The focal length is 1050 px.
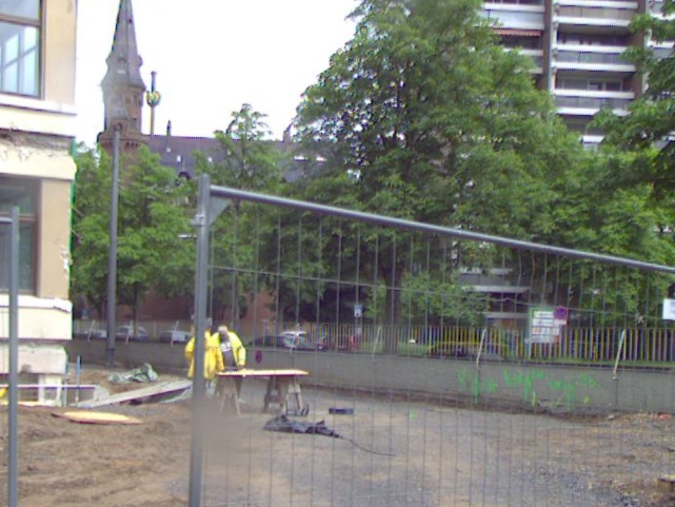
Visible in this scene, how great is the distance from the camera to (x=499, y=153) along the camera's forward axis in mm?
30505

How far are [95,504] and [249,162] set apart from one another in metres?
34.0

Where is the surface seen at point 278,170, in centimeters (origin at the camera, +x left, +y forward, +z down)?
(256, 4422, -332)

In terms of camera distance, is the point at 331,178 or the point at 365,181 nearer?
the point at 331,178

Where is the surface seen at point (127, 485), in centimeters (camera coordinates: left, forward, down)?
(211, 1019, 223)

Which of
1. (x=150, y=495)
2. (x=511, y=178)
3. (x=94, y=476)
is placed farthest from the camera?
(x=511, y=178)

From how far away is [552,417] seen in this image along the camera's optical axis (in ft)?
70.7

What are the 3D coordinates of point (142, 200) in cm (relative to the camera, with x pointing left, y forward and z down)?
(956, 5092, -246)

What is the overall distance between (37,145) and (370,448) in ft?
40.4

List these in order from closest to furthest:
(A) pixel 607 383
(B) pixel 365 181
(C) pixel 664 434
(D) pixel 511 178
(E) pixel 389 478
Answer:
(E) pixel 389 478 < (C) pixel 664 434 < (A) pixel 607 383 < (D) pixel 511 178 < (B) pixel 365 181

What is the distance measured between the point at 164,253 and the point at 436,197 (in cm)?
1233

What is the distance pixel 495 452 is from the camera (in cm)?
1480

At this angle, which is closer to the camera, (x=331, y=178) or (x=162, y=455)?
(x=162, y=455)

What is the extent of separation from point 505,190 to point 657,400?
1048cm

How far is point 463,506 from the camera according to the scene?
9.79 m

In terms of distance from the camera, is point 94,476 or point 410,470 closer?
point 94,476

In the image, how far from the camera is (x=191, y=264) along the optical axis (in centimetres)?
4077

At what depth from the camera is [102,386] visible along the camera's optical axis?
78.1 ft

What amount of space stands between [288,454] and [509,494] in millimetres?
3552

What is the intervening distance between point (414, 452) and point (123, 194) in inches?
1498

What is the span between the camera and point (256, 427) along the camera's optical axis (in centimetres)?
1700

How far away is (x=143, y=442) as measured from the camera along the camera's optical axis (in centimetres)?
1362

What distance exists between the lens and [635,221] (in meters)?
47.8
